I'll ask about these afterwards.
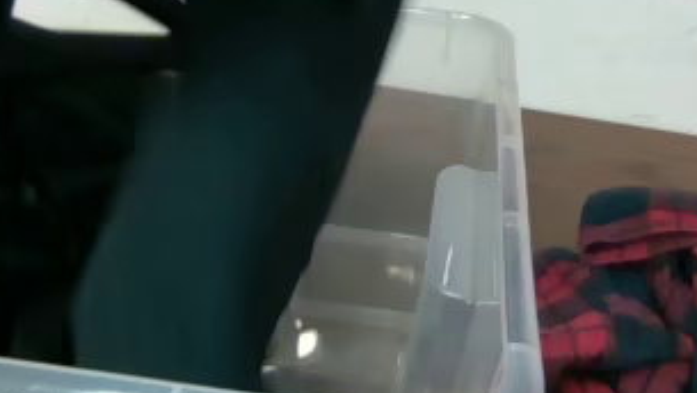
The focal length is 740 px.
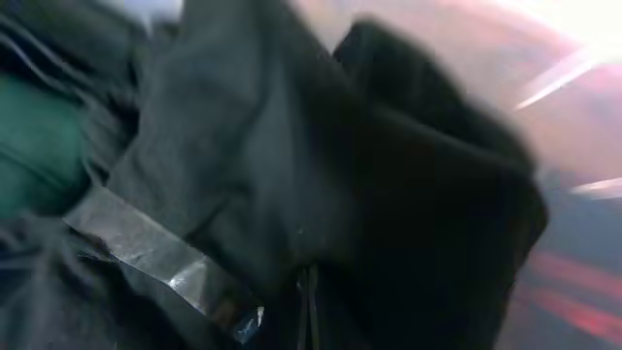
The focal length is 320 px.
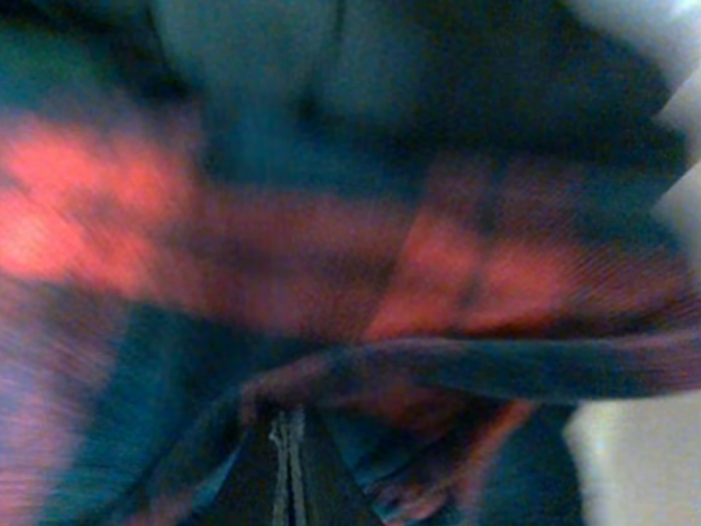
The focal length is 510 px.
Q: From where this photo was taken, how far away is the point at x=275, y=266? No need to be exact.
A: Approximately 11 centimetres.
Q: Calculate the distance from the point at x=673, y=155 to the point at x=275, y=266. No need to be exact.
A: Approximately 10 centimetres.
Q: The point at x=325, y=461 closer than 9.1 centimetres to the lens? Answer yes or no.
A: Yes.
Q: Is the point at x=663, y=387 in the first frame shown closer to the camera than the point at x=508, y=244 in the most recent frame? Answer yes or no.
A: No.
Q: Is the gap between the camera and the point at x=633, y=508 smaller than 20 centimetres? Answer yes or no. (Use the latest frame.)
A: Yes.
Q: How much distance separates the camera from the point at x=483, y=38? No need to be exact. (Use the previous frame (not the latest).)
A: Approximately 25 centimetres.
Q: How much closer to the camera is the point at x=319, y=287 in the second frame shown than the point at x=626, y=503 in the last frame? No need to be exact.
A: 6 centimetres.
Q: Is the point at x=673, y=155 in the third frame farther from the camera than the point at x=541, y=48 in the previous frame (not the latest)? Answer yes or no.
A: No.
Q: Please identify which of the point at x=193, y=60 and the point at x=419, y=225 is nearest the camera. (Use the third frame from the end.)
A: The point at x=193, y=60.
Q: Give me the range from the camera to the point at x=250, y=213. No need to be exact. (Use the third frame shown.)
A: Approximately 11 centimetres.
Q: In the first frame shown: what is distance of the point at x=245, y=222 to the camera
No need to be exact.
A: Approximately 20 centimetres.
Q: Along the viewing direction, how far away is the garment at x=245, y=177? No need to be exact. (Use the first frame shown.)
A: Approximately 21 centimetres.
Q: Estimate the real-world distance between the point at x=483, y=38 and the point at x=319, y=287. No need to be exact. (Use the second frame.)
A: Approximately 26 centimetres.
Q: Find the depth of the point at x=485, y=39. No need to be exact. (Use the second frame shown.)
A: Approximately 25 centimetres.
